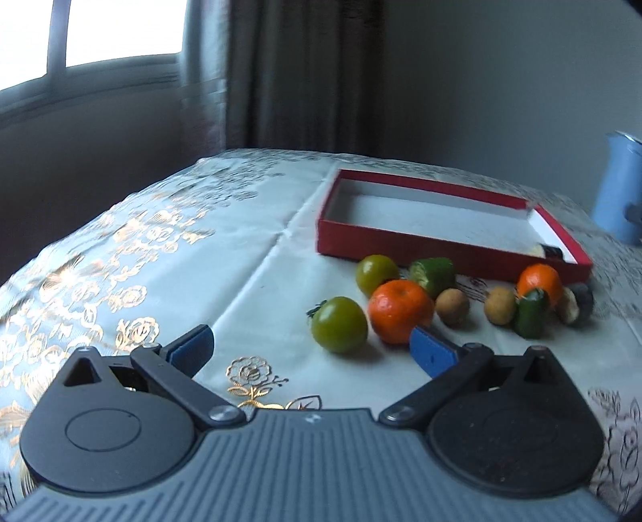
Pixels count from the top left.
The distance between the lens and the flowered tablecloth @ (161, 249) is 28 centimeters.
The scene depth at the spot at (387, 56) is 112 centimeters.
The distance from the camera to the spot at (419, 67) is 106 centimeters.
Relative to the camera, the spot at (547, 153) is deeper than the spot at (369, 279) by 68 centimeters.
The spot at (552, 336) is at a depth of 18 centimeters.
The distance between the lens and the spot at (504, 344) is 18 centimeters.
The photo places the spot at (261, 27) at a depth of 62 centimeters.
